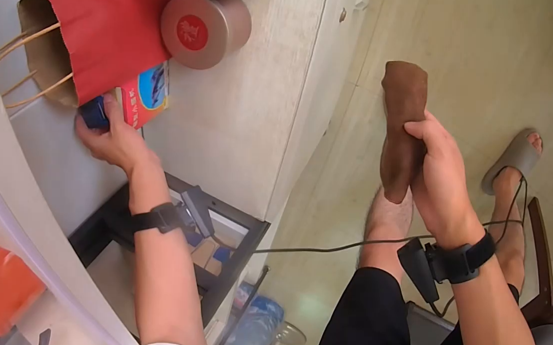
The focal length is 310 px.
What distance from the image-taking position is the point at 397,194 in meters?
0.310

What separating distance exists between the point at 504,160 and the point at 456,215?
68.8 centimetres

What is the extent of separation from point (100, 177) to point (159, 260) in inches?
10.49

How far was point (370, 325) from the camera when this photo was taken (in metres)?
0.450

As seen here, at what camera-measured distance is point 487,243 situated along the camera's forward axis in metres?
0.247

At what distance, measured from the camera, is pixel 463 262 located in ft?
0.802

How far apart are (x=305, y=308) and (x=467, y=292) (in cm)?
166.1

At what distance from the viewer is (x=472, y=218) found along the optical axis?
251mm

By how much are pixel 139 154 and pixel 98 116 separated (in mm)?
97

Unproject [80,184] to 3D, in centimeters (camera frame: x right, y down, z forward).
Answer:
(-34.7, 1.8, 46.6)

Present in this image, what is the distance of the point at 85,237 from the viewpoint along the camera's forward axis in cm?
49.7

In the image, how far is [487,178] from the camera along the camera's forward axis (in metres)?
0.776

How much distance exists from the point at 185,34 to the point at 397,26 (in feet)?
1.916

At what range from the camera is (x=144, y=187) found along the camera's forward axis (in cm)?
35.6

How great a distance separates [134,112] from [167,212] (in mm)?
175

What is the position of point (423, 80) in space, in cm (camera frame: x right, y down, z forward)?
(15.9, -9.9, 29.1)

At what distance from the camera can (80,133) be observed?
1.272 ft

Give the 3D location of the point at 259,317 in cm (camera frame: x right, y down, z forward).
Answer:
(-7.8, 81.9, 160.1)
